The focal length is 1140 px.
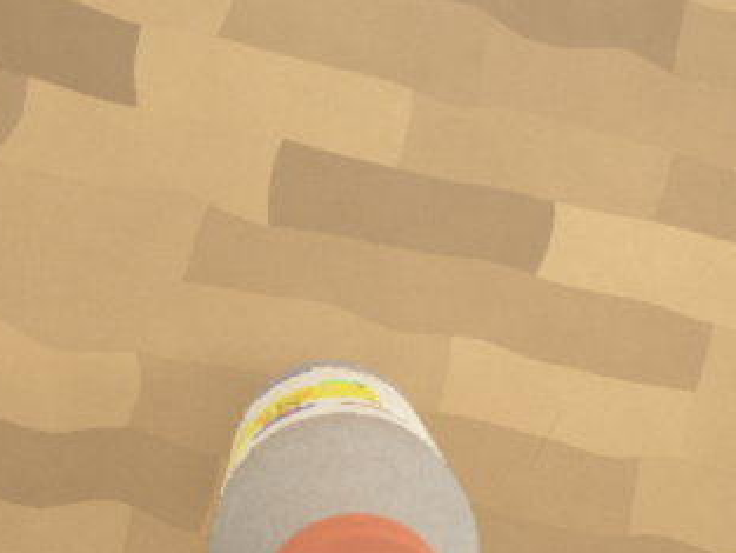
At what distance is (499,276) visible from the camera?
0.291 meters

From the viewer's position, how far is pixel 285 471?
0.622 feet

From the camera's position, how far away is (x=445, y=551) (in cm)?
18.2

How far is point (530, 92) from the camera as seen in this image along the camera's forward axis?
289 mm

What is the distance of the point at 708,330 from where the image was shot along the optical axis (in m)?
0.295

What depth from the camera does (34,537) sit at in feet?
0.939

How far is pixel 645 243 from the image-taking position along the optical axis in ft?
0.960

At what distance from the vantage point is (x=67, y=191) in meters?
0.283
